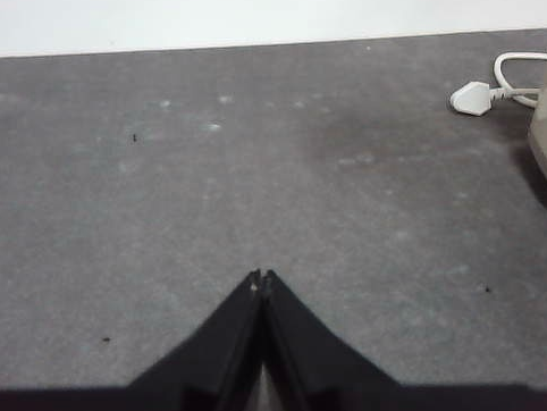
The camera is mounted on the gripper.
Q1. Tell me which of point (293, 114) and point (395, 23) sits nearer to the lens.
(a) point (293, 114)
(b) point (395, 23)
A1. a

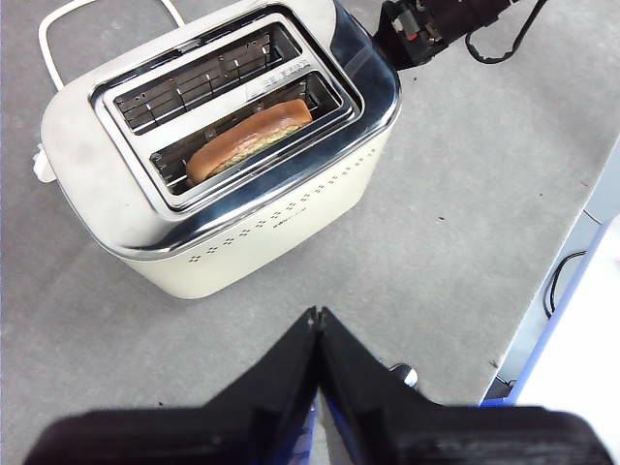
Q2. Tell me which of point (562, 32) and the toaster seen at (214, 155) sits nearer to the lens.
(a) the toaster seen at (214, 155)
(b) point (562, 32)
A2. a

